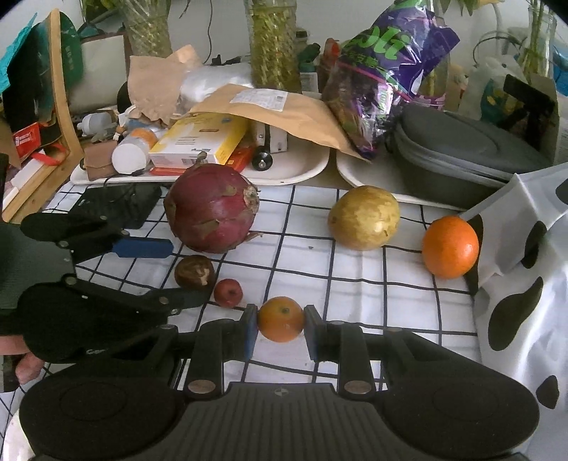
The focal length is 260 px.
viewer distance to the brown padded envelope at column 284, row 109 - 0.262 m
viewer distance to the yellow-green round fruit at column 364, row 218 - 0.193 m
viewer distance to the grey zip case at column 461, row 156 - 0.187 m
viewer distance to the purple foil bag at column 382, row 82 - 0.231 m
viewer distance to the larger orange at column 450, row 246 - 0.173 m
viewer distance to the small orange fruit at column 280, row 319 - 0.125 m
